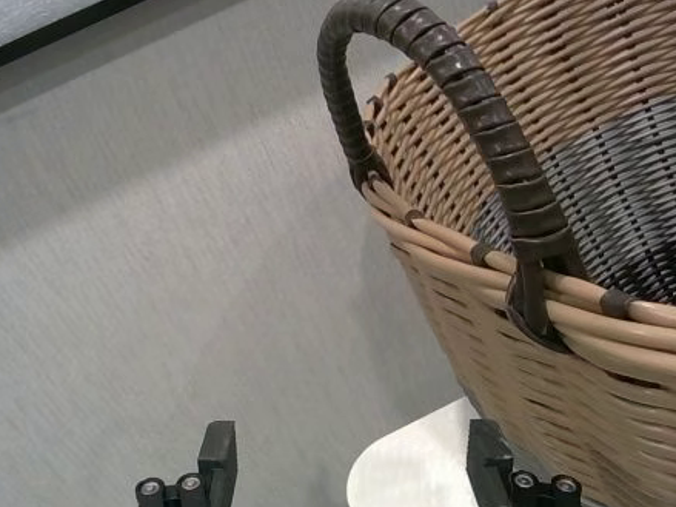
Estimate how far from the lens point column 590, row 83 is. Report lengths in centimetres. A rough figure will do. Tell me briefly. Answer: Looks like 45 cm.
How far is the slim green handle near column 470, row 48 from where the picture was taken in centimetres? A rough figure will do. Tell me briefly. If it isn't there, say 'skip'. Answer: skip
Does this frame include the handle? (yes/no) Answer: Yes.
